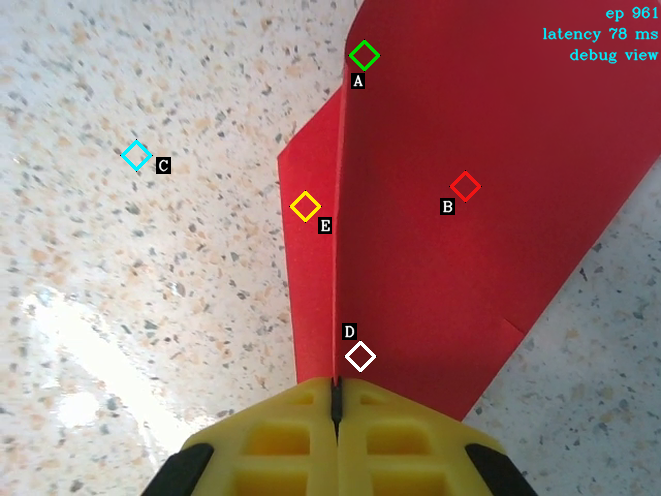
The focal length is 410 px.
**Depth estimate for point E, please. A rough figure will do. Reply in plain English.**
The depth of point E is 13 cm.

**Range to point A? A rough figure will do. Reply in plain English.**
Point A appears at a camera distance of 13 cm.

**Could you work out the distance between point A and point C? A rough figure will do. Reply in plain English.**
The distance separating point A and point C is roughly 8 cm.

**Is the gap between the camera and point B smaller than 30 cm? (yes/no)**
yes

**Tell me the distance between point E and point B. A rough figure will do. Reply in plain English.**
The distance separating point E and point B is roughly 5 cm.

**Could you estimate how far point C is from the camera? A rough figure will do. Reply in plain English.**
The camera sees point C at a depth of 13 cm.

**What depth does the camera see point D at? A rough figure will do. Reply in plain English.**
From where the picture was taken, point D is about 12 cm away.

